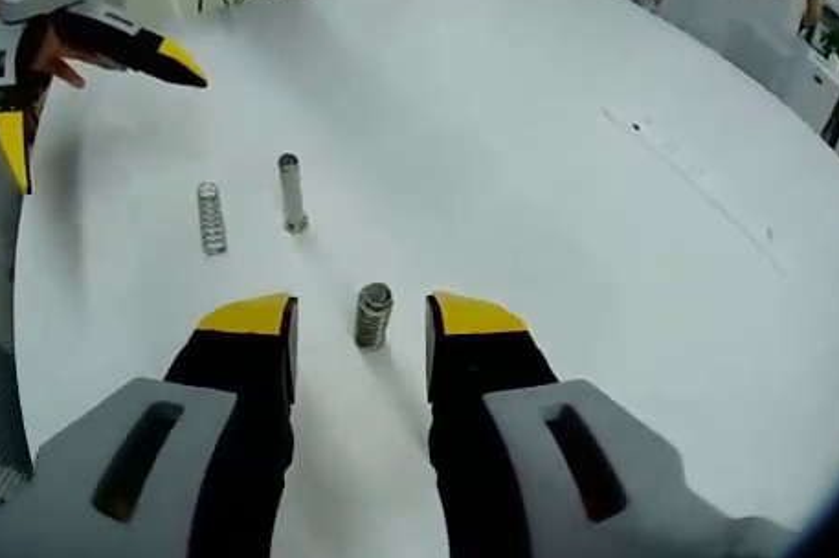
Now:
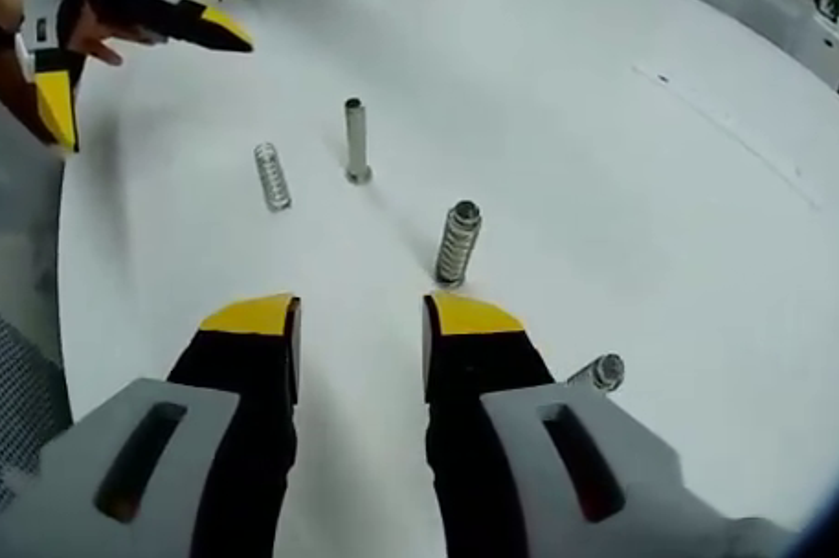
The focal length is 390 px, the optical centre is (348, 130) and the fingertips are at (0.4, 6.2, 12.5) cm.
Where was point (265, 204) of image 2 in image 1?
[201, 246]
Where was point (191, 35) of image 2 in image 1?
[148, 67]
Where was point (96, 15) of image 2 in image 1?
[59, 39]
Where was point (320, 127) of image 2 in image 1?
[266, 167]
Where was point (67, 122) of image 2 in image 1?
[19, 166]
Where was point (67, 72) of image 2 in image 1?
[21, 113]
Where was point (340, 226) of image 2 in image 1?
[271, 277]
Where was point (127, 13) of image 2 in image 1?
[88, 40]
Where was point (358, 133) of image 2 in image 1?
[293, 188]
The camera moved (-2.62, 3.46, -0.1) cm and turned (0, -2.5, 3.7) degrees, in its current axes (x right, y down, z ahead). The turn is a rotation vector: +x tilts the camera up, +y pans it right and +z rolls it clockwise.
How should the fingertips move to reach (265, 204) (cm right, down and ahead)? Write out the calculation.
In image 1: (201, 246)
Lens distortion: too large to triangulate
Depth ≈ 24.1 cm
Right of the camera ≈ -5.3 cm
Down from the camera ≈ 4.7 cm
Offset = (right, down, depth) - fingertips = (-5.3, 4.7, 24.1) - (0.4, 6.2, 12.5) = (-5.7, -1.5, 11.6) cm
Would closing now pinch that exact spot? no
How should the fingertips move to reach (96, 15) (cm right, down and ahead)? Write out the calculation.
In image 1: (59, 39)
Lens distortion: too large to triangulate
Depth ≈ 23.9 cm
Right of the camera ≈ -18.9 cm
Down from the camera ≈ -8.6 cm
Offset = (right, down, depth) - fingertips = (-18.9, -8.6, 23.9) - (0.4, 6.2, 12.5) = (-19.3, -14.8, 11.4) cm
Would closing now pinch that exact spot? no
